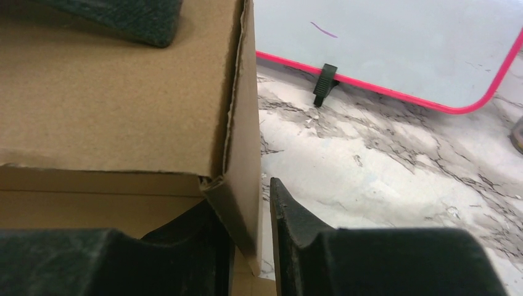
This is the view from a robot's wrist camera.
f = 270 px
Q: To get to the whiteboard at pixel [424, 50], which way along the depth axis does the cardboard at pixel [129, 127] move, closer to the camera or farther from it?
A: farther
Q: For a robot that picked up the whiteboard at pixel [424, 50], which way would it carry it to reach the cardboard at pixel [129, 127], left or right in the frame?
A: left
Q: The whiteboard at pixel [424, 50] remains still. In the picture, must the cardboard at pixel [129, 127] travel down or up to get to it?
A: up
